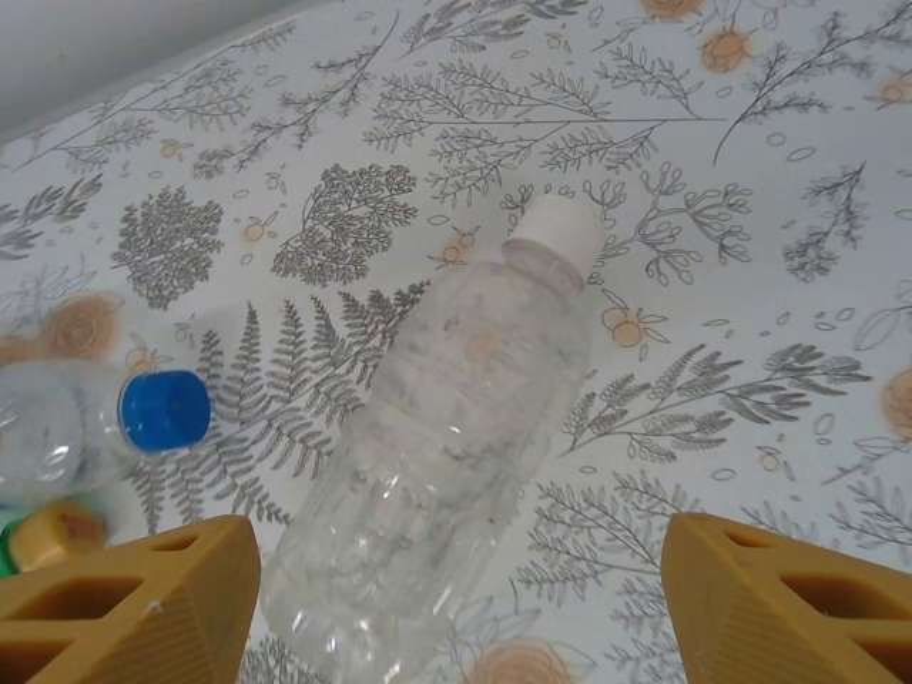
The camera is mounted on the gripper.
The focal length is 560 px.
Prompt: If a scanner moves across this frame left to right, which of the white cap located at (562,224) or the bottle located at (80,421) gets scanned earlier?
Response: The bottle

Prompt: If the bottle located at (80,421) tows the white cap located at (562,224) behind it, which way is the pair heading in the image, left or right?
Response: Left

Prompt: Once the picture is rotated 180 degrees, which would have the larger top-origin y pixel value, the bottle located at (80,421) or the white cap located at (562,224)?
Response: The white cap

